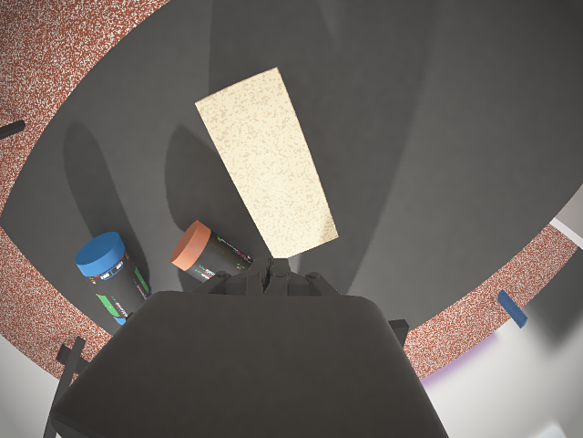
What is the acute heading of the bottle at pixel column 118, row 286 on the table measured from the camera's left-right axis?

83°

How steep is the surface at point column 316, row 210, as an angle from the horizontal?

0°

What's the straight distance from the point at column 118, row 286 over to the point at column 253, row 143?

19.8 cm

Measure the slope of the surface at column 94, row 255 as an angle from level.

90°

